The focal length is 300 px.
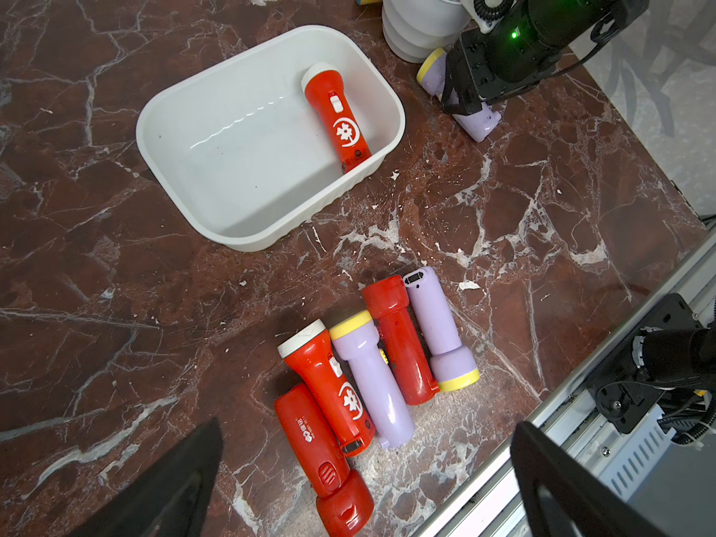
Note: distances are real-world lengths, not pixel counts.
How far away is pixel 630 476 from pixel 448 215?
352 mm

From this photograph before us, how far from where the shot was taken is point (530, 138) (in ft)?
1.431

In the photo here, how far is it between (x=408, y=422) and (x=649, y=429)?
1.040 feet

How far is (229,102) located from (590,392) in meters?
0.523

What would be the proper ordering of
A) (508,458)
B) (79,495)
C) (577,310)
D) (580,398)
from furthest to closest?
(577,310) > (580,398) > (508,458) > (79,495)

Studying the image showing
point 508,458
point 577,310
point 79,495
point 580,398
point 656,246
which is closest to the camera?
point 79,495

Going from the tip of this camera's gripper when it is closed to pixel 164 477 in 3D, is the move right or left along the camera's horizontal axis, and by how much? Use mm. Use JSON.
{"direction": "left", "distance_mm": 48}

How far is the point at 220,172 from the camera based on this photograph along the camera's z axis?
340 mm

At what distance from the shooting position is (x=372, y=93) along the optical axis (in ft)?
1.138

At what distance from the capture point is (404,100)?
0.411 meters

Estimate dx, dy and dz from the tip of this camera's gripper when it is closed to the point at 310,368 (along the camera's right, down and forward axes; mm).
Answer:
(-45, 35, 180)

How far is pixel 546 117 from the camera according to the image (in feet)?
1.479

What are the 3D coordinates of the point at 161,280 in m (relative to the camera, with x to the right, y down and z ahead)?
(-0.198, 0.011, 0.308)

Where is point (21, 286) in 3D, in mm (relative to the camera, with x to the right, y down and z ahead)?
(-313, 15, 286)

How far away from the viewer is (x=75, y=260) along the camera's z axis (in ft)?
0.980

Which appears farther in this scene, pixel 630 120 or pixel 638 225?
pixel 630 120

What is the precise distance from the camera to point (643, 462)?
0.346 m

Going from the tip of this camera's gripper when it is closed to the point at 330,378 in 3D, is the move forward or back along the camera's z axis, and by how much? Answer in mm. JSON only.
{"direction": "forward", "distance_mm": 183}

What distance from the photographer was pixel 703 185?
0.492 m

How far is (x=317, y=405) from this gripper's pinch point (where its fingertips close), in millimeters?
200

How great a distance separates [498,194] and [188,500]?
0.427m

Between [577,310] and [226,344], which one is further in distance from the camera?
[577,310]

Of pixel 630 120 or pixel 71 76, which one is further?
pixel 630 120

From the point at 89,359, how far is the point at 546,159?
0.590 metres

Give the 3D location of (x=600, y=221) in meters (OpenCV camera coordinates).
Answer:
(0.349, -0.063, 0.423)

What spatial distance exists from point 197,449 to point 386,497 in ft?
0.915

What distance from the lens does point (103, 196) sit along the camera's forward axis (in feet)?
1.038
